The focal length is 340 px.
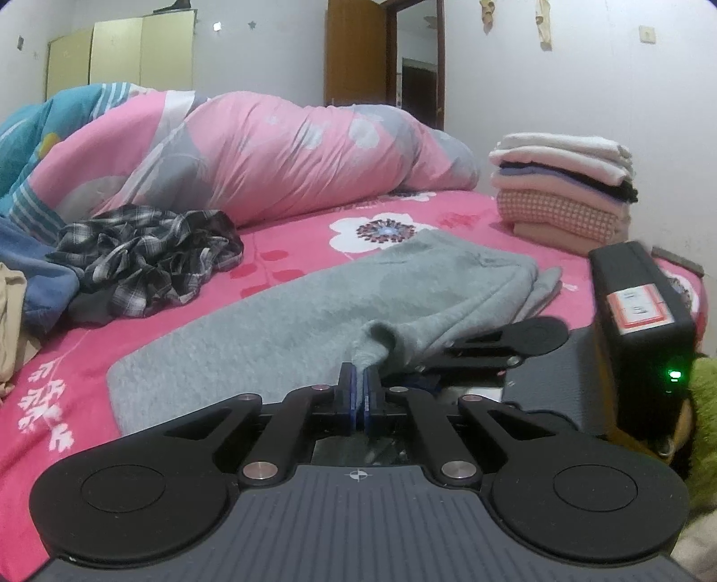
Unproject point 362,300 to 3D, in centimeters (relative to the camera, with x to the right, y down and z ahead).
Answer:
(0.3, 0.6, 31.7)

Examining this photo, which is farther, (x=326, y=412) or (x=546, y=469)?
(x=326, y=412)

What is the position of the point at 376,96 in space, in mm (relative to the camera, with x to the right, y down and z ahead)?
(141, -1619, 2416)

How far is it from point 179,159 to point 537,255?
26.89 inches

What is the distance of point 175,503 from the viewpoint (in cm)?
4.6

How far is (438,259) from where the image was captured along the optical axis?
39.7 cm

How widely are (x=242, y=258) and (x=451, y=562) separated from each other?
545mm

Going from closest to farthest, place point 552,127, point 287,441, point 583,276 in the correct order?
1. point 287,441
2. point 583,276
3. point 552,127

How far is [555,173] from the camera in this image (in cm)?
54.8

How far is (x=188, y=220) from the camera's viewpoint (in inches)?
18.12

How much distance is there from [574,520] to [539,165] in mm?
693

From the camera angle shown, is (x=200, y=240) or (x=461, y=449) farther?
(x=200, y=240)

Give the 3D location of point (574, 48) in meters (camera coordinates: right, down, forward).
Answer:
(1.064, -1.216, 1.057)

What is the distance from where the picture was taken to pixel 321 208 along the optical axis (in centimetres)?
76.7

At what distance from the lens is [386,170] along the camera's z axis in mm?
849

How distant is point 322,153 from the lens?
709 millimetres

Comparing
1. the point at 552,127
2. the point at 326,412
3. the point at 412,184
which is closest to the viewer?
the point at 326,412

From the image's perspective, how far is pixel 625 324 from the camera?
0.088 metres

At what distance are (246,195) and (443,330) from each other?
512 millimetres

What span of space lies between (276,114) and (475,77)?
5.404 ft

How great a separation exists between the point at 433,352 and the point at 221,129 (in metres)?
0.591

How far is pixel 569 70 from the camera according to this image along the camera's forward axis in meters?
1.145

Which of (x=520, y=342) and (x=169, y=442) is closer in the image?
(x=169, y=442)
